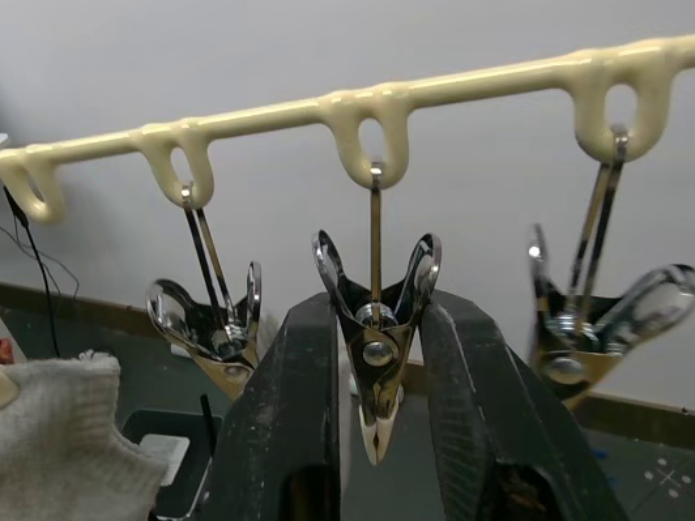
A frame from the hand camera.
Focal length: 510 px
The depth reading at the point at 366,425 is thirteen centimetres.
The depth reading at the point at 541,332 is eleven centimetres.
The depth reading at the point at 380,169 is nine centimetres.
